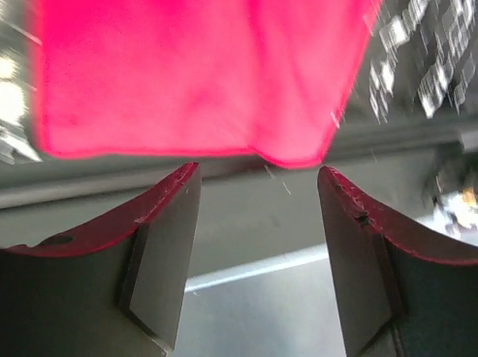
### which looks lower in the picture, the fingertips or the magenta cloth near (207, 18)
the fingertips

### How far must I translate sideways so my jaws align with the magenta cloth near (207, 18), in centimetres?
left: 3.4

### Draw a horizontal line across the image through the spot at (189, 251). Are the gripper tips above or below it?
above

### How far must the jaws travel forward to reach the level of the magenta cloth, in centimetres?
12.0

